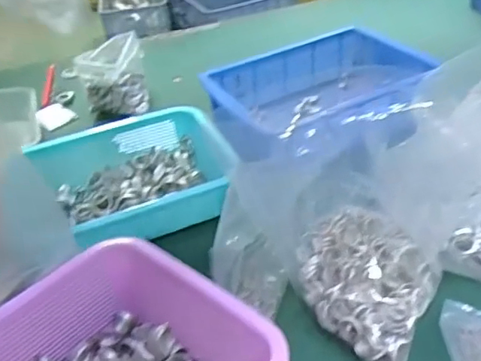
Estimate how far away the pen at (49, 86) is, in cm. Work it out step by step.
Opposite edges: (52, 64), (44, 107)
True size across the line of sight ≈ 7.5 cm
Apparent size = sqrt((52 - 44)^2 + (107 - 64)^2) = 44 px
Focal length ≈ 510 px
Distance from the camera = focal length * true size / apparent size = 510 * 7.5 / 44 = 86.9 cm
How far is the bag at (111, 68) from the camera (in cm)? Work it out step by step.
Opposite edges: (129, 31), (129, 116)
True size across the line of sight ≈ 13.1 cm
Apparent size = 116 - 31 = 85 px
Distance from the camera = focal length * true size / apparent size = 510 * 13.1 / 85 = 78.6 cm
